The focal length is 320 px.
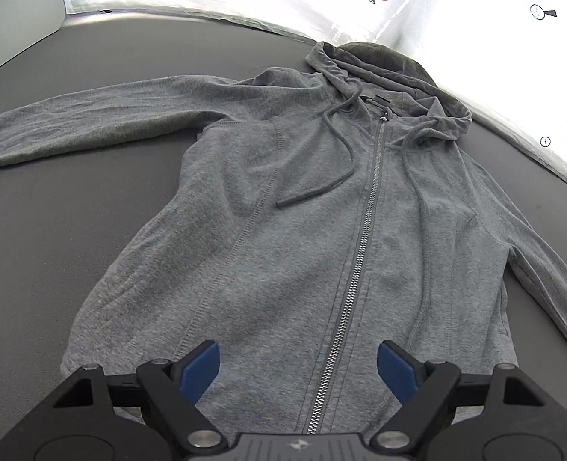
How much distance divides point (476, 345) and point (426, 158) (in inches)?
9.90

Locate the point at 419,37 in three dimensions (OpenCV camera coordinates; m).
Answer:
(0.237, -0.361, 0.468)

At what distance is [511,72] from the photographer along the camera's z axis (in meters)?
0.43

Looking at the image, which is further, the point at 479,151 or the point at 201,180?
the point at 479,151

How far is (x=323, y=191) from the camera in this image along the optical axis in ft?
0.96

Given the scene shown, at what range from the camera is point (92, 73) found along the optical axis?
1.234 ft

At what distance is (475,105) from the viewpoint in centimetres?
53.2

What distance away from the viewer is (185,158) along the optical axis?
0.27 meters

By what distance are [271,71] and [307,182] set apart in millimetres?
174

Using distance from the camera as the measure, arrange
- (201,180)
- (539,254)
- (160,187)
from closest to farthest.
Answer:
(201,180)
(160,187)
(539,254)

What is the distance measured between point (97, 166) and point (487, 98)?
2.182 feet

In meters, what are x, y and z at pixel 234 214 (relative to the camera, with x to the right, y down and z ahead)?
(-0.039, -0.013, 0.255)

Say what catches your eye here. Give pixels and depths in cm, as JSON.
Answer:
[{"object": "hoodie", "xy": [299, 225], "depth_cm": 26.2}, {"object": "grey table", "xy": [42, 233], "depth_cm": 22.0}]

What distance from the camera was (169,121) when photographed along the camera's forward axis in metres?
0.30

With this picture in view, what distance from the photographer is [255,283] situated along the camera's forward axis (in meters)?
0.22

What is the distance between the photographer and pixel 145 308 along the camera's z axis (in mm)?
185

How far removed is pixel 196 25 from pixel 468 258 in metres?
0.61

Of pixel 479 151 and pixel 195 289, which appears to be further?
pixel 479 151
